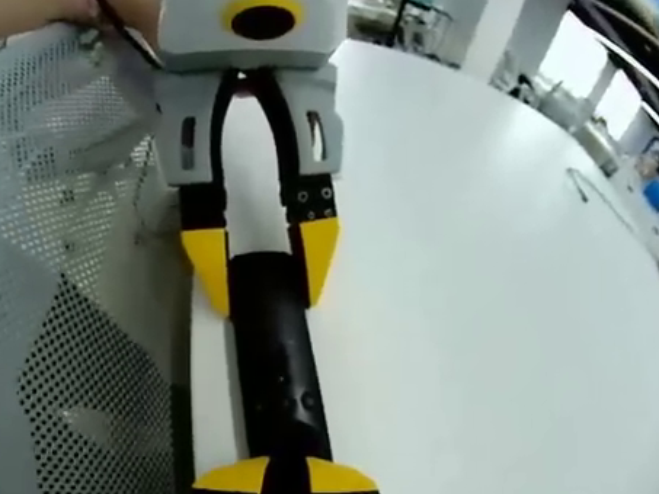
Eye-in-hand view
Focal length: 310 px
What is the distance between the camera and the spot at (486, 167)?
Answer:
34.1 cm
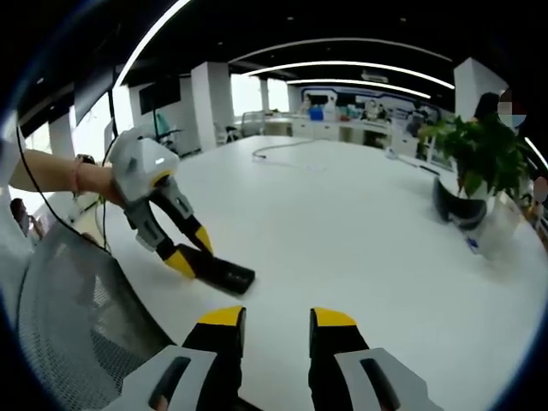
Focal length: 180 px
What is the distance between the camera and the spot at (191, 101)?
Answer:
305.5 cm
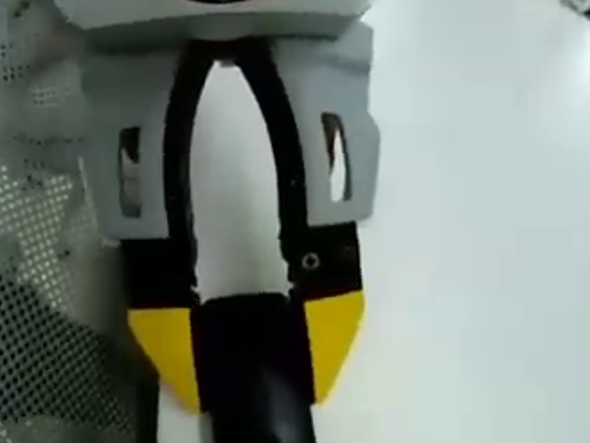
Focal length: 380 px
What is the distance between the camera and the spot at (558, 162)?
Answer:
24.3 cm
